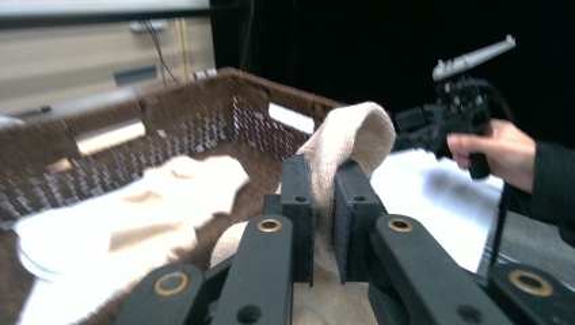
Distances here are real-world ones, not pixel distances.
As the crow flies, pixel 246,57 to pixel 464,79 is 1.35 m.
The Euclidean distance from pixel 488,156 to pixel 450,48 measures 0.95 m.
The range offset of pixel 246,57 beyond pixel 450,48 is 0.42 m.
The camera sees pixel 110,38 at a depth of 1.36 m.
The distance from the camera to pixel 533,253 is 1.16 m.
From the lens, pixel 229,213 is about 0.35 m away.
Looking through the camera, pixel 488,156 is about 0.37 m away.
